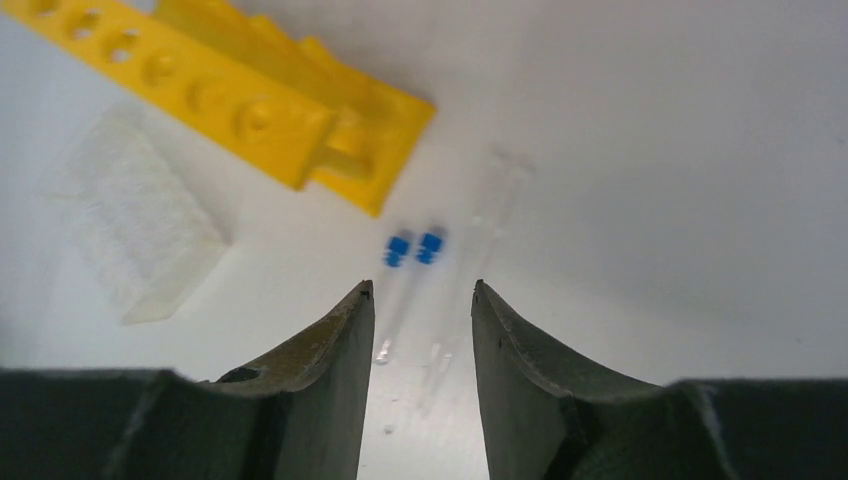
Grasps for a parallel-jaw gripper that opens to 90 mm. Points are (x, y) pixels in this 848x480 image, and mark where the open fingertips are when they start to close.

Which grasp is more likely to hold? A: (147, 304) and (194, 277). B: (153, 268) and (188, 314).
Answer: B

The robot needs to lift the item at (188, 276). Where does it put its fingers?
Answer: [[151, 241], [199, 311]]

